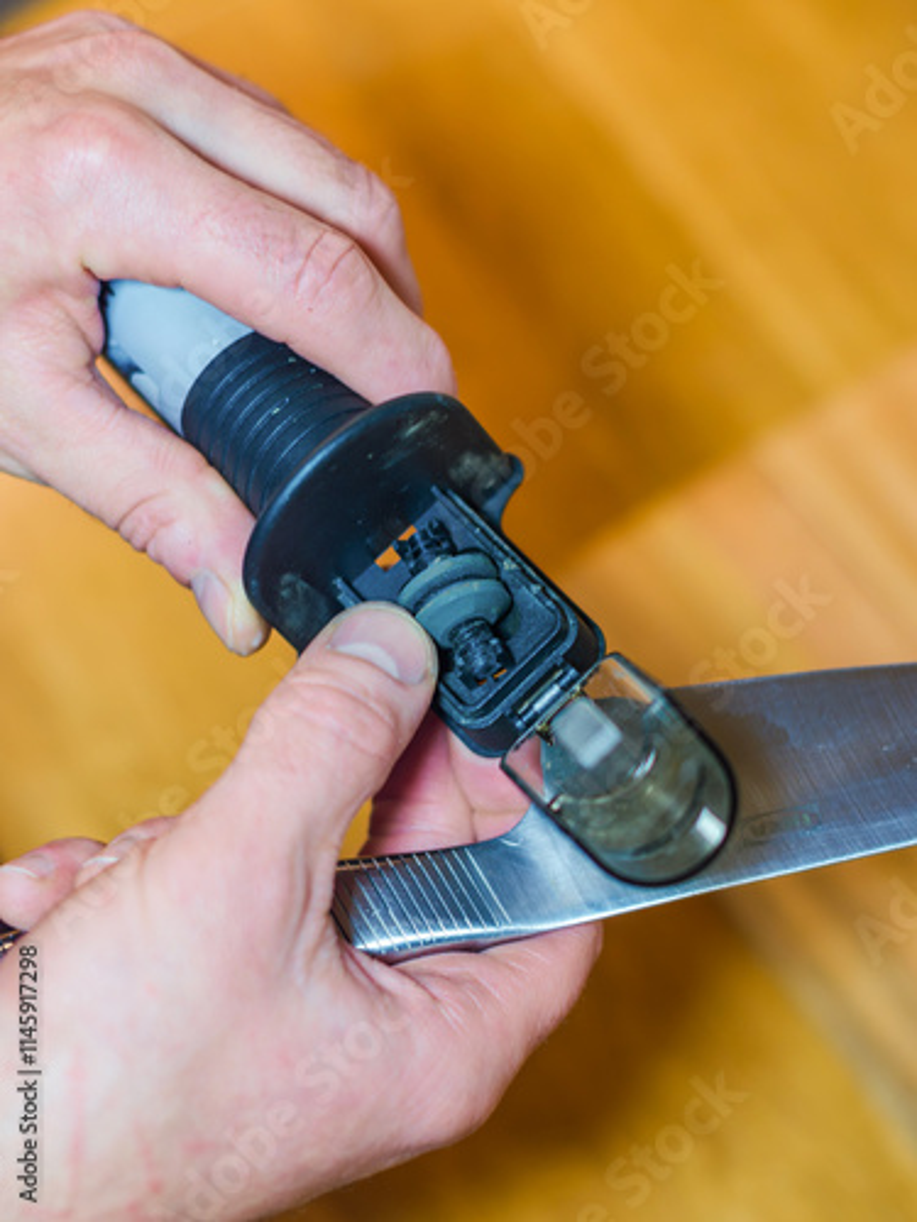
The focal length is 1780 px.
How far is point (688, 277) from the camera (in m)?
0.41
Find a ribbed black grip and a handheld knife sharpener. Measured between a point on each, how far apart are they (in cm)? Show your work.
Ribbed black grip: pixel (262, 414), depth ≈ 29.2 cm
Handheld knife sharpener: pixel (431, 565), depth ≈ 27.5 cm
Gap across the image ≈ 3.8 cm
Depth gap = 29.2 − 27.5 = 1.7 cm
Total distance = √(gap across the image² + depth gap²) = √(3.8² + 1.7²) = 4.2 cm
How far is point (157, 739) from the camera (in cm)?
39.2
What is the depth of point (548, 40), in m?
0.43
